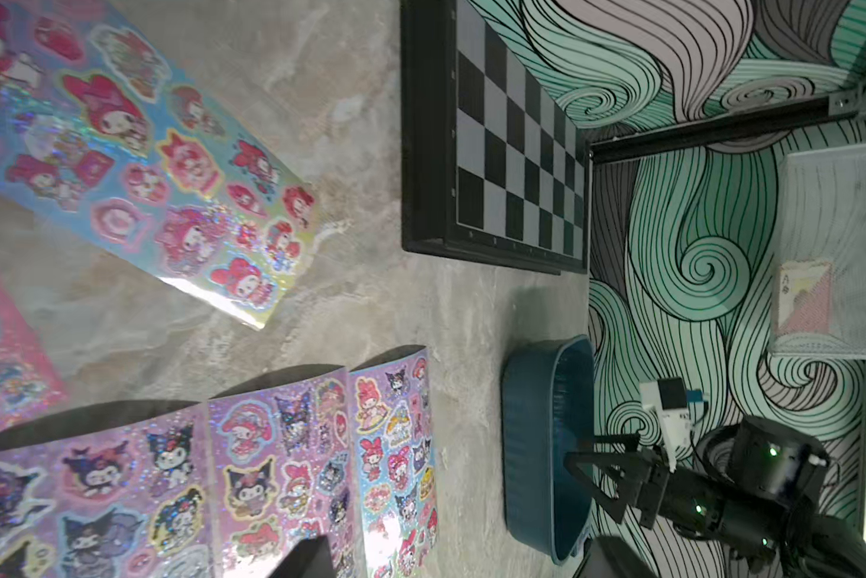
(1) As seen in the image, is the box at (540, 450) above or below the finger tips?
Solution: In the image, the box at (540, 450) is above the finger tips.
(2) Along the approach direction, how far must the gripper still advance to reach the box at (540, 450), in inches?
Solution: Close to 10.3 inches.
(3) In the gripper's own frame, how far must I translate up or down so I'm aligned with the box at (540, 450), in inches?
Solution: Go 8.5 inches down.
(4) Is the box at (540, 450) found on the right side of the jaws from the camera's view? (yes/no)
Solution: Yes
